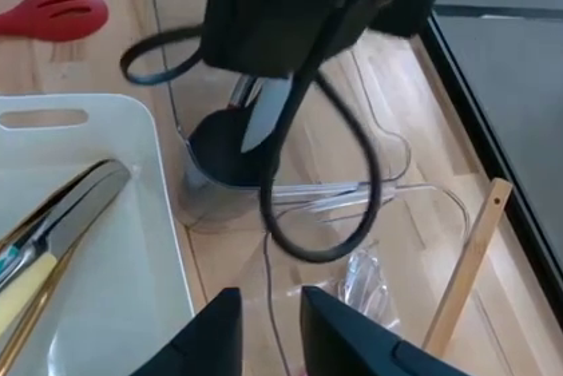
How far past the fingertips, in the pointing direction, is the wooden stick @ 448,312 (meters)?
0.177 meters
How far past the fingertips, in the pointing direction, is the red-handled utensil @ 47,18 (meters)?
0.324 meters
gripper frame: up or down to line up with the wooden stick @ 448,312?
down
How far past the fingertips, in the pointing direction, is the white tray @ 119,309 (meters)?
0.184 meters
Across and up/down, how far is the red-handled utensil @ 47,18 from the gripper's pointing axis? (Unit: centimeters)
17.7 centimeters to the left; 10.0 centimeters up
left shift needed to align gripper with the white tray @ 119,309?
yes
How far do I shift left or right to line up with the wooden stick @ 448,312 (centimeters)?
14.1 centimeters to the right
